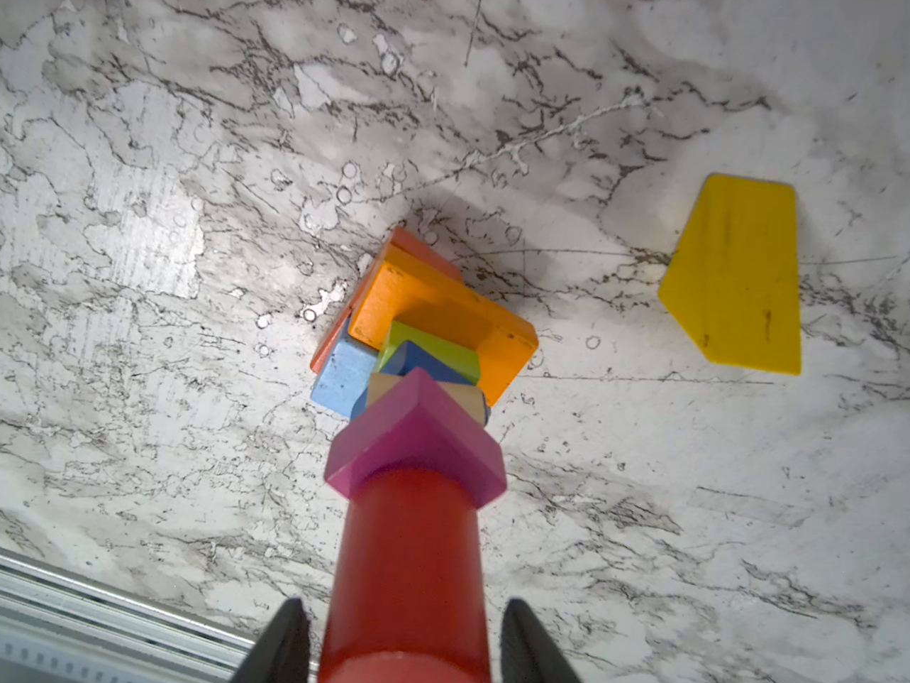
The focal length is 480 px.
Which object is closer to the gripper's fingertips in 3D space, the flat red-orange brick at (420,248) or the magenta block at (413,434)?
The magenta block.
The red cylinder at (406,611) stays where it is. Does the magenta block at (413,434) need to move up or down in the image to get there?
Down.
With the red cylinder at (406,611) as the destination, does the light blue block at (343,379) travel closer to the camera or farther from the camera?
Closer.
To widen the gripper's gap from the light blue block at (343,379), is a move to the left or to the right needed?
Right.
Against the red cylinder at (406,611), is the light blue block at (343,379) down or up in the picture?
Up.
